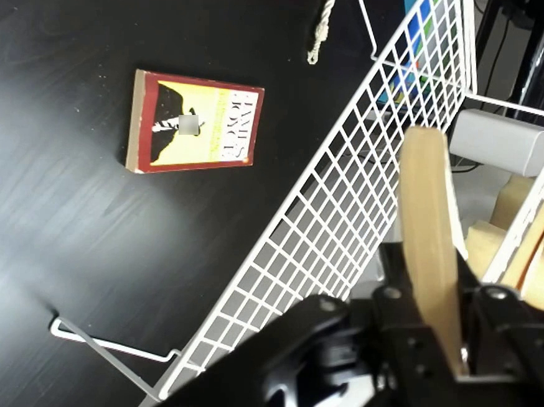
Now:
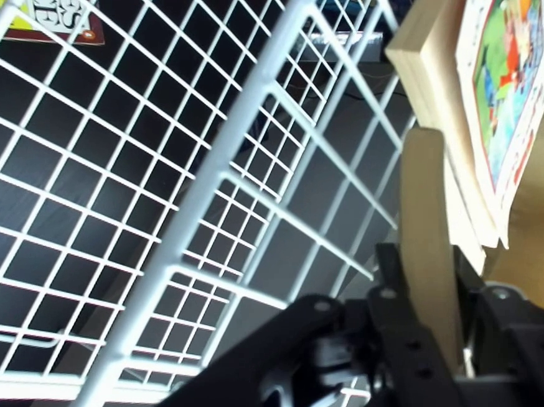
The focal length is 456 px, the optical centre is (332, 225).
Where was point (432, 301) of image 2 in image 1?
moved
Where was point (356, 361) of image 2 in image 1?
on the gripper
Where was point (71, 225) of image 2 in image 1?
[195, 284]
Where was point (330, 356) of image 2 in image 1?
on the gripper
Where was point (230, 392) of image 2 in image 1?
on the gripper
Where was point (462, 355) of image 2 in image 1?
moved
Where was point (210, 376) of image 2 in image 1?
on the gripper
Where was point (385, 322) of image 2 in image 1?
on the gripper
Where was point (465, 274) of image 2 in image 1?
on the gripper
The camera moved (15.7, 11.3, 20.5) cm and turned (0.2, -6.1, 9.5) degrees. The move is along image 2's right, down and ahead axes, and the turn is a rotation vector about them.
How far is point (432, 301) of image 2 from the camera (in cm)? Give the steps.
In image 1: it moved, so can't triangulate
Estimated depth ≈ 14.0 cm
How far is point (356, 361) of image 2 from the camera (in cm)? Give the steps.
In image 1: it moves with the camera, so can't triangulate
Estimated depth ≈ 12.3 cm
